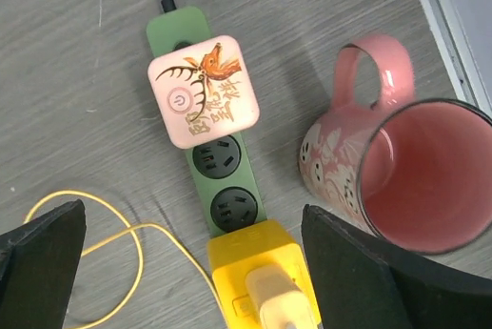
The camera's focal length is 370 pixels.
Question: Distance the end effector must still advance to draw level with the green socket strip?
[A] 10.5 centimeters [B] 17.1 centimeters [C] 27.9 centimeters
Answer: B

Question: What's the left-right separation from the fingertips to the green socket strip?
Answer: Left: 0.9 centimeters

